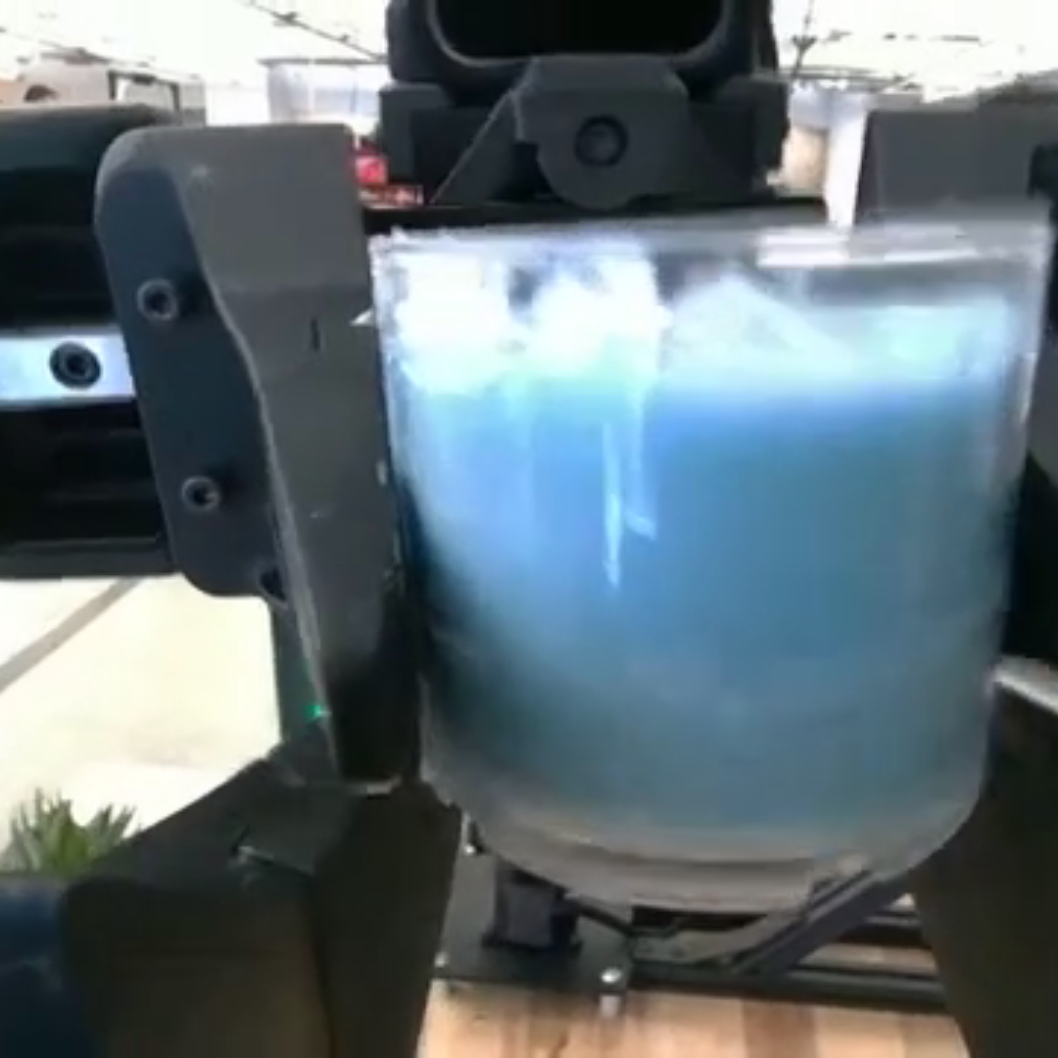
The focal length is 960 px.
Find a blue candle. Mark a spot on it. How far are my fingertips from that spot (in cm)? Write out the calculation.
Where the fingertips would meet: pixel (673, 704), depth ≈ 11.0 cm
Blue candle: pixel (706, 439), depth ≈ 6.3 cm
Forward = object depth − fingertip depth = 6.3 − 11.0 = -4.7 cm
Right of the fingertips ≈ -0.2 cm
Down from the fingertips ≈ -2.6 cm
Total distance = √(forward² + right² + down²) = √((-4.7)² + (-0.2)² + (-2.6)²) = 5.4 cm
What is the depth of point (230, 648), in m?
2.915
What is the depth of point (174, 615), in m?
3.111
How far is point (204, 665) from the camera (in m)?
2.803
